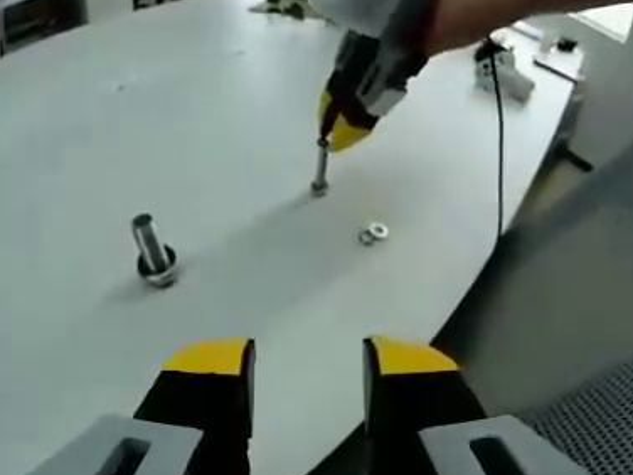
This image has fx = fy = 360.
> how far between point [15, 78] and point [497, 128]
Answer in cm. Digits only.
100.3
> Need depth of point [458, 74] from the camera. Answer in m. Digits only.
0.661
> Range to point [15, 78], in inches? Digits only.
20.9
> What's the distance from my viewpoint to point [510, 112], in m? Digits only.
0.572
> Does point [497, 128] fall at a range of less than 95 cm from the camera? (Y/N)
Y
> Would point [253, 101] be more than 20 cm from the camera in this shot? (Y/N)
Y
